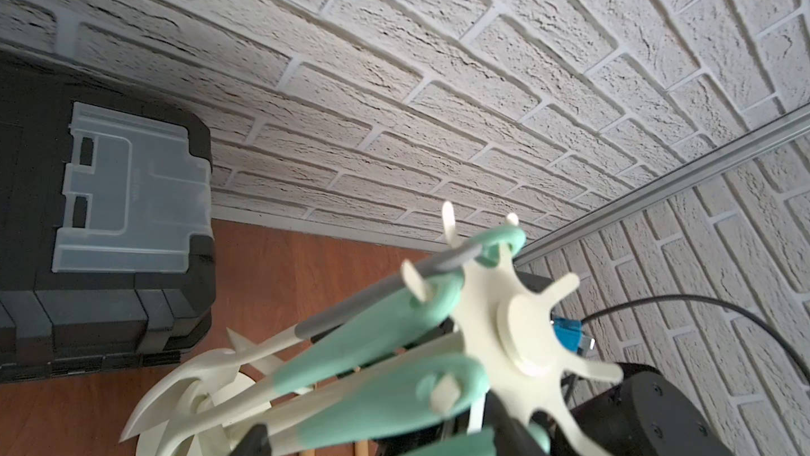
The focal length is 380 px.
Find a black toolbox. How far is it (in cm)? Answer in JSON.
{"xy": [35, 237], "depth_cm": 24.6}
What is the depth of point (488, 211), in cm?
73.3
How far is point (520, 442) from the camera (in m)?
0.08
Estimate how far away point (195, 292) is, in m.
0.29
